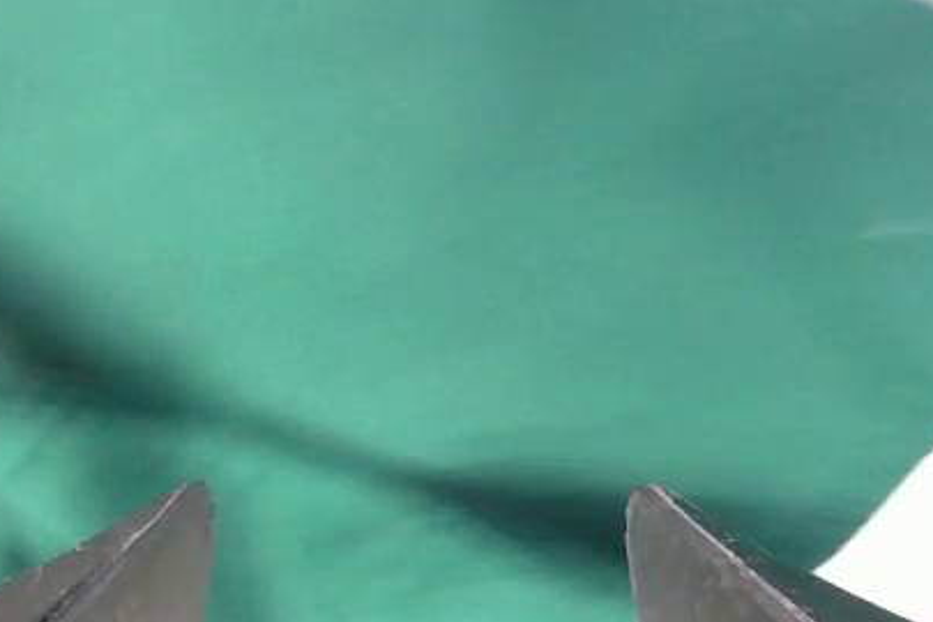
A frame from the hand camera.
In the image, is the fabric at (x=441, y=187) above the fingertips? Yes.
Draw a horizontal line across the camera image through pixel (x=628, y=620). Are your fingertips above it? Yes.
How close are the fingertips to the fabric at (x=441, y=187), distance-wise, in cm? Something like 10.2cm.
